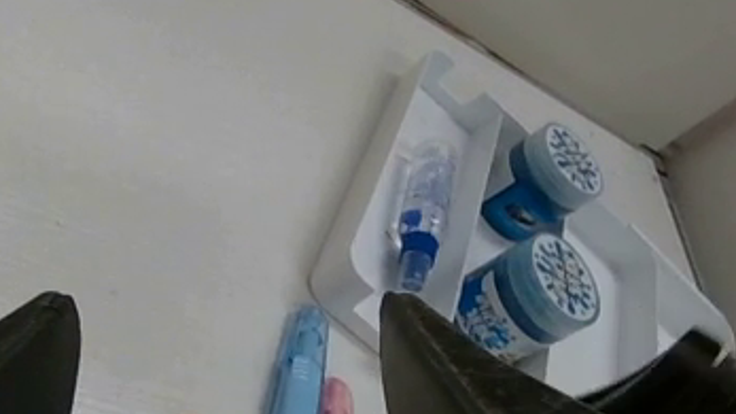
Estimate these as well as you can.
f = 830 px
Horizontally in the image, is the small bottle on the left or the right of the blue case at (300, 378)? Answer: Right.
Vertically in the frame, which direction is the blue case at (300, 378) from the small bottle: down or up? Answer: Down.
